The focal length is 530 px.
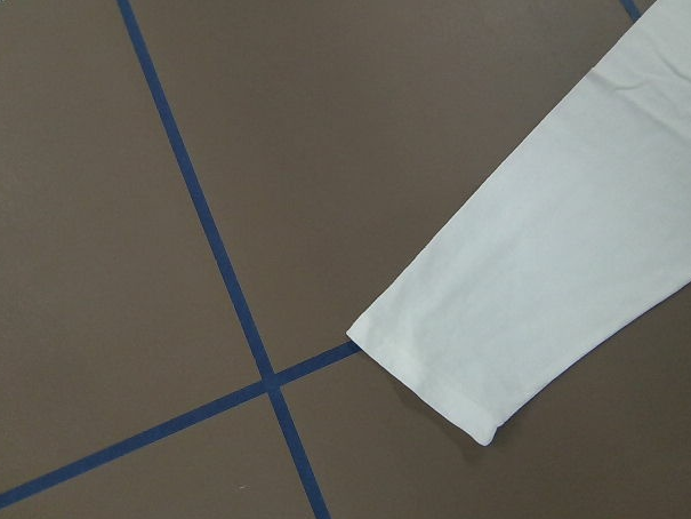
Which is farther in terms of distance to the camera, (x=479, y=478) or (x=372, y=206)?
(x=372, y=206)

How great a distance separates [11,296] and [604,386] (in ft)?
1.488

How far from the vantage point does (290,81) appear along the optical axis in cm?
44.4

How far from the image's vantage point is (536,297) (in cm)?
40.2

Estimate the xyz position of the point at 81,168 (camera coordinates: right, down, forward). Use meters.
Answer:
(-0.214, -0.074, 0.433)

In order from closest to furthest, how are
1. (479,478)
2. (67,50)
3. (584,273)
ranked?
(479,478)
(584,273)
(67,50)

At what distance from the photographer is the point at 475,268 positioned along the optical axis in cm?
40.8

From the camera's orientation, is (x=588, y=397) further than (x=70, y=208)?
No

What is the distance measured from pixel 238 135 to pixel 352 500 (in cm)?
29.3

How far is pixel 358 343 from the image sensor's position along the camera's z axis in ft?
1.302

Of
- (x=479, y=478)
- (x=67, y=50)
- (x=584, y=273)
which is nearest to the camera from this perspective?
(x=479, y=478)

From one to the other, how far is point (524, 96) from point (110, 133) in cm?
34.3

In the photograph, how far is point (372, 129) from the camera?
1.422 ft

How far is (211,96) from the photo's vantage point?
1.453 ft

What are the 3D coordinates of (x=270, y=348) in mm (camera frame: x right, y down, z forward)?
(-57, 67, 400)

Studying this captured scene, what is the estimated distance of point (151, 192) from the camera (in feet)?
1.400

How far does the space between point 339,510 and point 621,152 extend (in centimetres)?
35.1

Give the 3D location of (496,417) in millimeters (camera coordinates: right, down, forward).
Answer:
(108, 114, 381)

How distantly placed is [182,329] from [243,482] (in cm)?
12.0

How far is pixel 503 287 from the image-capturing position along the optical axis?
0.404 meters

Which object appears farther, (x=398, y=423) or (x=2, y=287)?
(x=2, y=287)

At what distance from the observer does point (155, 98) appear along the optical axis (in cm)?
44.4

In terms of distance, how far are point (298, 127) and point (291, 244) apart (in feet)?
0.322
